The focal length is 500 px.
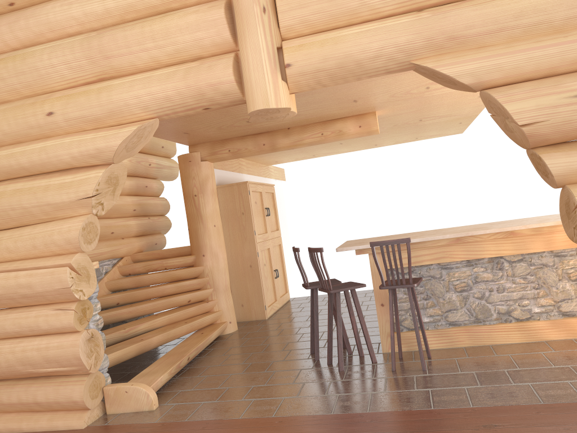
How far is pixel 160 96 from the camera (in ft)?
14.5

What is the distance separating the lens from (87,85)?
467 cm

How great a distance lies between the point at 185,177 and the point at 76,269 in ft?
11.0

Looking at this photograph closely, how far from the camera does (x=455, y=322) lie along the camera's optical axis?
5.56 meters

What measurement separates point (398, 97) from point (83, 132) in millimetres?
3938

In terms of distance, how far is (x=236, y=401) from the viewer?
15.8 ft

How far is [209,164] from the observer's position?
8015 millimetres

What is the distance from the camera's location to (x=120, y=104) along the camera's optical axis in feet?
14.8

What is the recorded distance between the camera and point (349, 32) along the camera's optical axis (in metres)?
4.06

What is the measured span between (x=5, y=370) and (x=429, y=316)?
4.43 meters

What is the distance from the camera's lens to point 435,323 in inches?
222

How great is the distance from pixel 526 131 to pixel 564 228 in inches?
36.2

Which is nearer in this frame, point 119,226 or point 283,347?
point 283,347

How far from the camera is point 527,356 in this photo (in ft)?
16.1

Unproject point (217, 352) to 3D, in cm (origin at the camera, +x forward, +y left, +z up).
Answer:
(679, 96, -185)

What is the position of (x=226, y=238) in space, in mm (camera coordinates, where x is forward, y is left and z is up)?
(8730, 1078, -389)

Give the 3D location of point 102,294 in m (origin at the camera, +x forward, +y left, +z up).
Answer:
(7.28, 2.71, -1.13)

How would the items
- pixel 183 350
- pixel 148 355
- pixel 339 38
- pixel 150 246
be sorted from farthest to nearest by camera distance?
pixel 150 246 → pixel 148 355 → pixel 183 350 → pixel 339 38

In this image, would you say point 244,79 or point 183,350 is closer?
point 244,79

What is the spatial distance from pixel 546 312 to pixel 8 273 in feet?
18.0

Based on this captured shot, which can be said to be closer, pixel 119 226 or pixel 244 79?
pixel 244 79

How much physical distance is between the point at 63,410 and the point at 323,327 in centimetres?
371

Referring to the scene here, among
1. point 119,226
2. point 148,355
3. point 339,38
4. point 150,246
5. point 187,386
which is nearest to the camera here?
point 339,38
